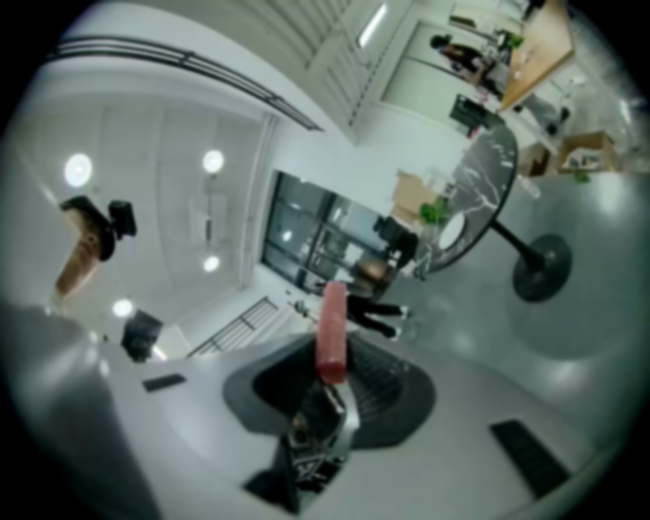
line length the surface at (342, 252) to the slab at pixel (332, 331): 4.29 meters
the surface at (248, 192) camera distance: 4.09 meters
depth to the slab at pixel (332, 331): 0.10 meters
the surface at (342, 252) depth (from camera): 4.36 meters
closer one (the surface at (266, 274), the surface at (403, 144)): The surface at (403, 144)
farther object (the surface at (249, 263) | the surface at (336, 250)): The surface at (249, 263)
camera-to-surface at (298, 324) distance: 5.02 meters
